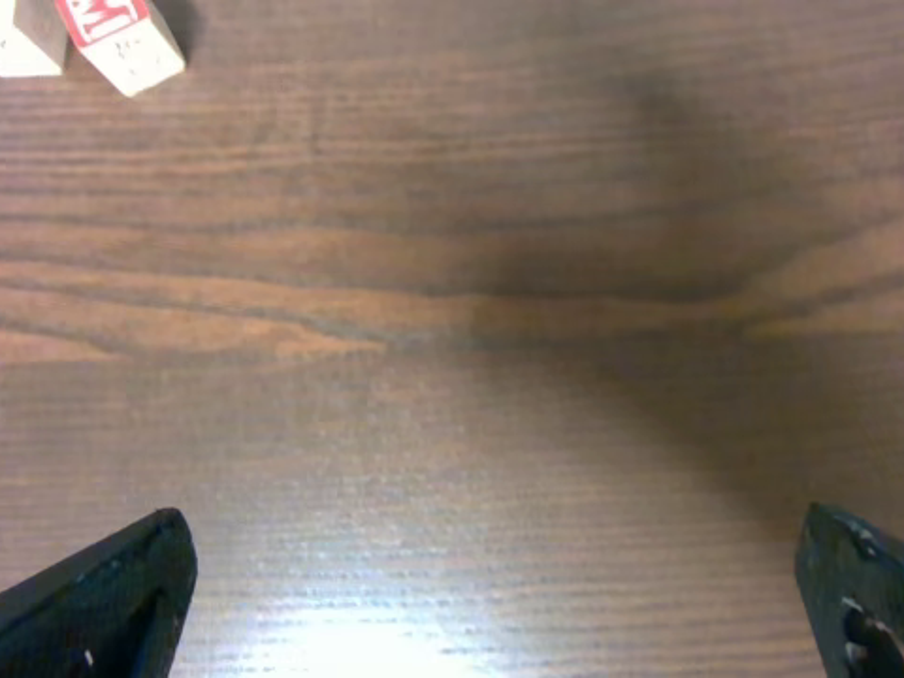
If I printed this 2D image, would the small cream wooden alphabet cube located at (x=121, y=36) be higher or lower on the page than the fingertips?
Higher.

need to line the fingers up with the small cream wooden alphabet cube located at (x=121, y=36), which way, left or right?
Left.

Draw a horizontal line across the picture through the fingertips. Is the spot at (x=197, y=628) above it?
No.

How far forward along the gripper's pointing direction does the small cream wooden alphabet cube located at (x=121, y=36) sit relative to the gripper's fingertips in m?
~0.191 m.

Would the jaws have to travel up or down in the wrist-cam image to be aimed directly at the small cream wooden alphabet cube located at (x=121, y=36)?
Up.

